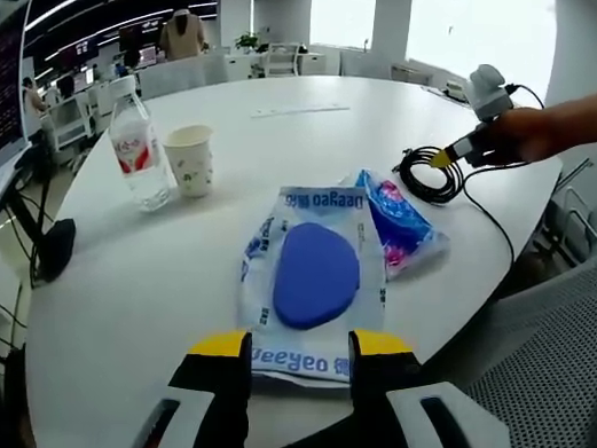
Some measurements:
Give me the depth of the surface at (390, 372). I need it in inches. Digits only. 2.9
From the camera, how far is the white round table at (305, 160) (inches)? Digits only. 14.9
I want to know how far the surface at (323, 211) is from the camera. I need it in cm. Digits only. 26.8
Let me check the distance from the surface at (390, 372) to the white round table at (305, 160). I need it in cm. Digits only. 34.3
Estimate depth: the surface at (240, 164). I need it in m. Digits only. 0.364
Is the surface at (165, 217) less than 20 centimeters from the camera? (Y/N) N
